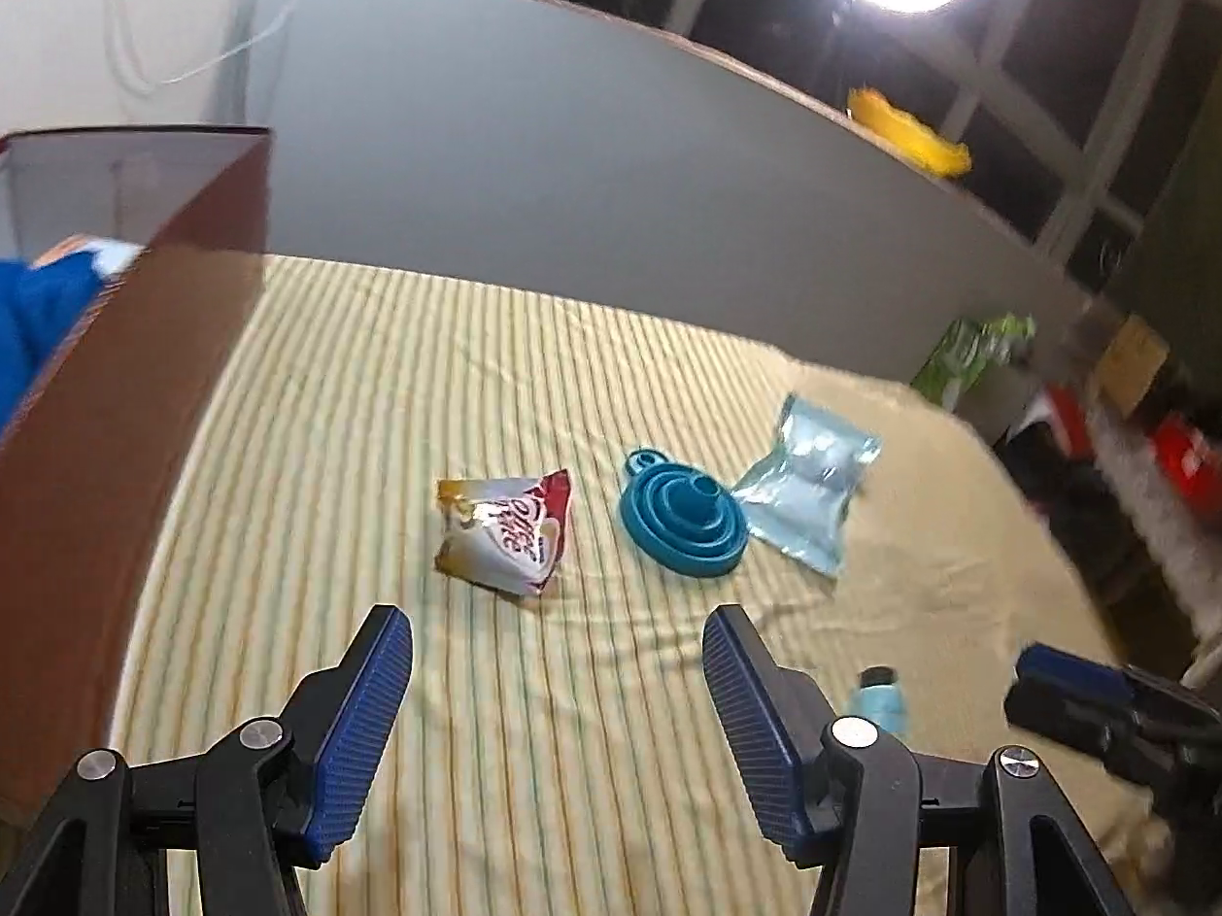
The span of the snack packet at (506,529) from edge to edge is 1.9 inches.
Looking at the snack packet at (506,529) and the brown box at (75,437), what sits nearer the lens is the brown box.
